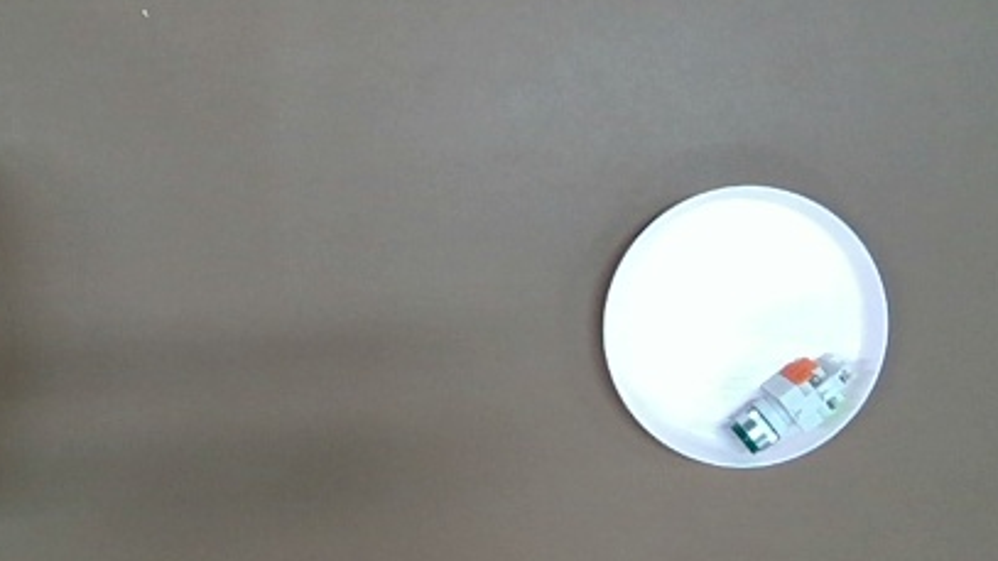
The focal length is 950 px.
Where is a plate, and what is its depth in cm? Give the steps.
Pixel: (749, 278)
Endpoints: (604, 327), (886, 327)
Apparent size = 886 - 604 = 282 px
True size ≈ 18.5 cm
Distance = focal length × true size / apparent size = 950 × 18.5 / 282 = 62.3 cm
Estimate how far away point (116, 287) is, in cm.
63.7
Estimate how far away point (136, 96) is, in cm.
62.7
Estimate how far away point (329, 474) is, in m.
0.644
